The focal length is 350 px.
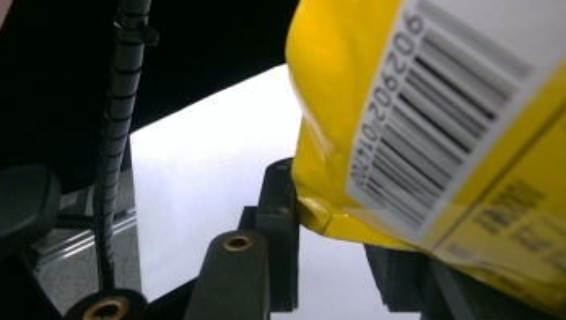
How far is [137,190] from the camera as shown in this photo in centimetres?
33.7

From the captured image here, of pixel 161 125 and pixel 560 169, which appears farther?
pixel 161 125

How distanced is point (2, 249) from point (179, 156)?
16.0 cm

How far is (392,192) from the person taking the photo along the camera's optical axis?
6.2 cm

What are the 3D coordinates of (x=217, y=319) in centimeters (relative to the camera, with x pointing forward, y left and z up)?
(5.5, 1.0, -2.5)

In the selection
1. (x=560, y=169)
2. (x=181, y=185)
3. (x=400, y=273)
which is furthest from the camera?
(x=181, y=185)

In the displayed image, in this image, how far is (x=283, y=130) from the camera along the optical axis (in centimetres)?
32.9

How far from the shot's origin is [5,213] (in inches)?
8.87

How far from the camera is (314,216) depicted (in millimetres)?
86

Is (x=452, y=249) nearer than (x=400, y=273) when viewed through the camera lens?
Yes

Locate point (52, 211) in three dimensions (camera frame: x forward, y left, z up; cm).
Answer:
(23.8, 15.1, -3.5)

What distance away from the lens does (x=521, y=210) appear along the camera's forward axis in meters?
0.046

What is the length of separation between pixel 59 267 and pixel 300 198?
137.5 cm

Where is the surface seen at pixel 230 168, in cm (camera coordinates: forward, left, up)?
(31.8, 4.7, -0.7)

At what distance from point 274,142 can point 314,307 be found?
158 mm

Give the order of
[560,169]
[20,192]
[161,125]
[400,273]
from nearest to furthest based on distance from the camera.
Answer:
[560,169], [400,273], [20,192], [161,125]

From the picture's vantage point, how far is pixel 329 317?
202 mm

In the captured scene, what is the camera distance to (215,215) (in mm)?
285

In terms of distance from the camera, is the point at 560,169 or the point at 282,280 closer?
the point at 560,169

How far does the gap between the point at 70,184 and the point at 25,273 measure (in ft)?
3.535

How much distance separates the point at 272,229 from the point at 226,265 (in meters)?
0.017

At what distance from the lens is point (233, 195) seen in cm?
29.4

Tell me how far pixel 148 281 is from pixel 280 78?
239 millimetres
